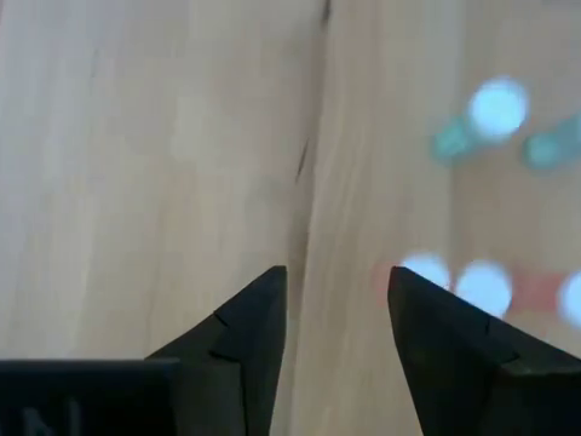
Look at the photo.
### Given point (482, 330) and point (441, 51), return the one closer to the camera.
point (482, 330)

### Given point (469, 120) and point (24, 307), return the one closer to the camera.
point (469, 120)

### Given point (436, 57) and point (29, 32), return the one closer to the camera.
point (436, 57)

